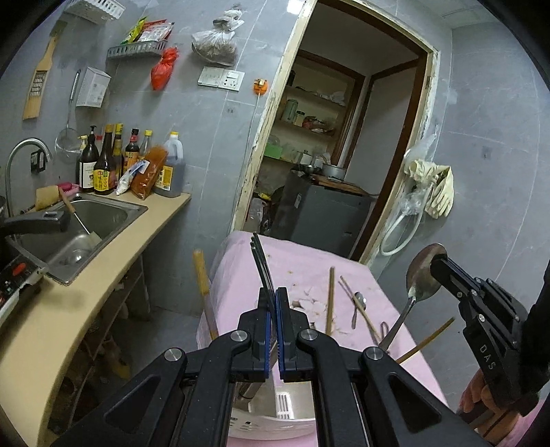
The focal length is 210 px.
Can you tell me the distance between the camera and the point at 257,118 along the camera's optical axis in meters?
0.73

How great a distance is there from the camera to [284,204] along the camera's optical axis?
5.382 feet

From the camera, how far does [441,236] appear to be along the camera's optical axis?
71.8 centimetres

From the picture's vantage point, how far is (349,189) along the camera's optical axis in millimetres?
1311

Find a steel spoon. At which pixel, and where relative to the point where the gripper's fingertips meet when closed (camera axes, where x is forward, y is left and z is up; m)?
(422, 275), offset (0.018, -0.131, 0.004)

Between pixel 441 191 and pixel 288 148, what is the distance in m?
1.64

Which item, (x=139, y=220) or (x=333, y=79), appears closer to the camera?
(x=139, y=220)

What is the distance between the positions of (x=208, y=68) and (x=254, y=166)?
0.46 metres

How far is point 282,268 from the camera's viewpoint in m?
0.55

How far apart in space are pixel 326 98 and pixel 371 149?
0.75m

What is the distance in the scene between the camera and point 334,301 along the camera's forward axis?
1.623 ft

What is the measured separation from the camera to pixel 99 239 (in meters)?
0.52

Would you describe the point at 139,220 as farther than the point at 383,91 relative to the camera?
No

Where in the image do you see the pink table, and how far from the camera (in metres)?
(301, 265), 0.594 metres

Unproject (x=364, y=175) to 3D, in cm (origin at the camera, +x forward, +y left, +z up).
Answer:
(152.9, -74.7, 51.5)

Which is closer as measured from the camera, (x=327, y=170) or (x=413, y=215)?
(x=413, y=215)

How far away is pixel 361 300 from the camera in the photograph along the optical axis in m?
0.50

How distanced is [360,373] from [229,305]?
358mm

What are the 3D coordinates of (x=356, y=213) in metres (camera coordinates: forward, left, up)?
(1.350, -0.578, 0.177)
